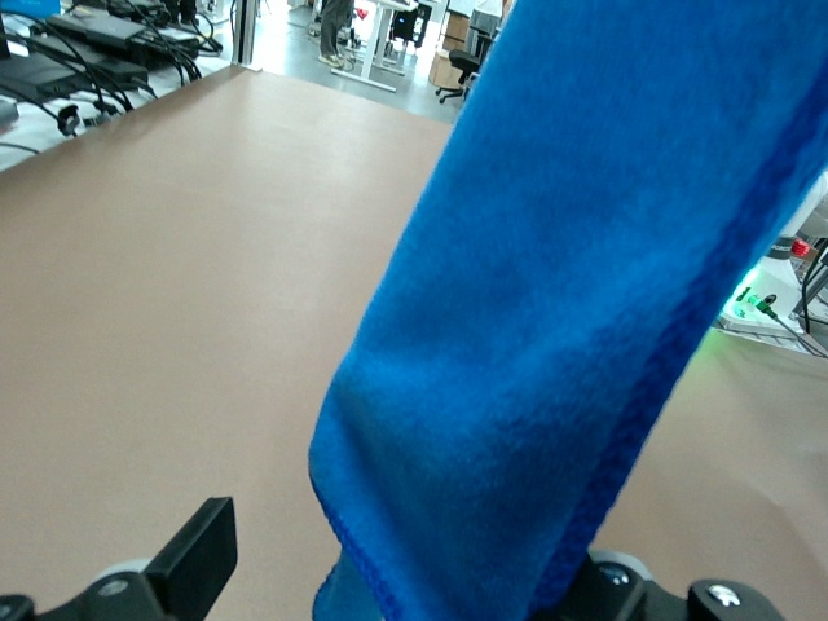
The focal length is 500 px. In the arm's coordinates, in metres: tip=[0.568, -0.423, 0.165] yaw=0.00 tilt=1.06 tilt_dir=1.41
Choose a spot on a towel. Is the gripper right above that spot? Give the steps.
Towel: at (637, 145)
Going straight down, the gripper lands at: (386, 505)
Offset right in the picture ≈ 0.017 m
Offset up in the picture ≈ -0.009 m (measured in the arm's xy plane; from this camera angle, the point appears above the landing spot)
Picture right, in the arm's axes = (cos(yaw), sin(yaw)) = (cos(0.00), sin(0.00)) = (1.000, 0.000)
Picture up, in the arm's axes = (-sin(yaw), cos(yaw)) = (0.000, 1.000)
Move = offset right × picture right + offset up × picture up = 0.017 × (1.000, 0.000) + (-0.009) × (0.000, 1.000) = (0.017, -0.009) m
Target = tip + move = (0.568, -0.423) + (0.017, -0.009) = (0.585, -0.432) m
Length of the move = √(0.017² + (-0.009)²) = 0.019 m
Lined up (within 0.02 m)? 0.019 < 0.02, so yes
